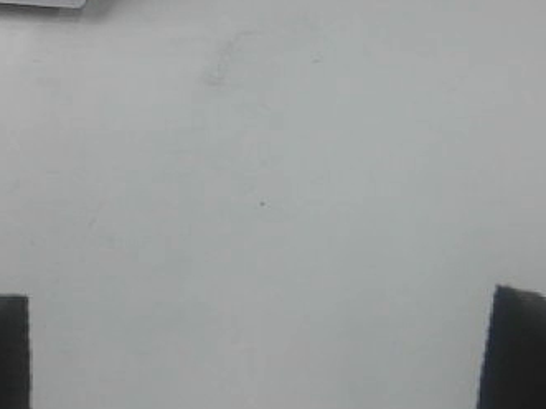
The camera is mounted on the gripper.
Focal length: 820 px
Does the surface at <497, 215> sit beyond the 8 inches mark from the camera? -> Yep.
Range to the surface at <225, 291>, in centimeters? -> 41.5 centimeters.
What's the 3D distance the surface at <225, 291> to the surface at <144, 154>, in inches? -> 4.0 inches.
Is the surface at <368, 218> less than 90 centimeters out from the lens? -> Yep.
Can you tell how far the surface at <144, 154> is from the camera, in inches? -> 18.3 inches.
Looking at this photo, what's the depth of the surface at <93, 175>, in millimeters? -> 455 millimeters.
